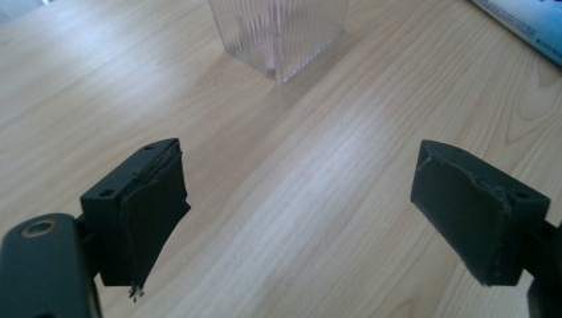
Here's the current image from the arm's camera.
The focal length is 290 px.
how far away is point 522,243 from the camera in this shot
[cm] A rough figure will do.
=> 7 centimeters from the camera.
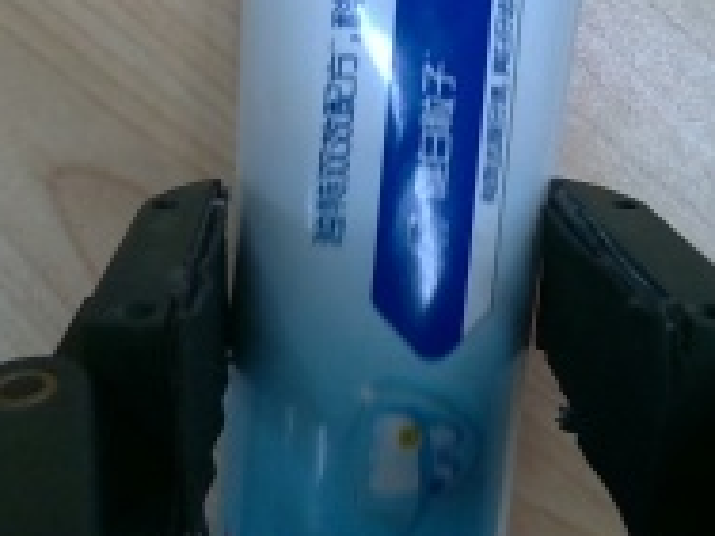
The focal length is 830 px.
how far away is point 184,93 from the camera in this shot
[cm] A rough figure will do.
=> 12 centimeters from the camera.
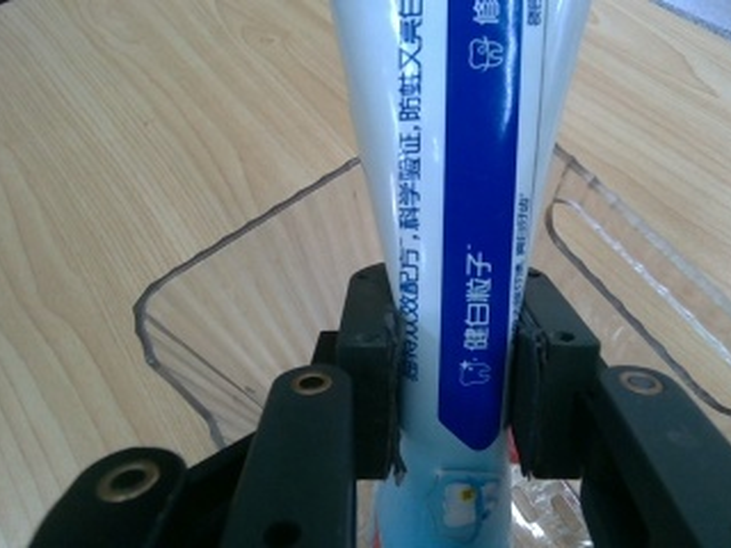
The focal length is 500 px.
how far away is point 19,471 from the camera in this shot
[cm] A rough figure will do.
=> 20 centimeters from the camera.
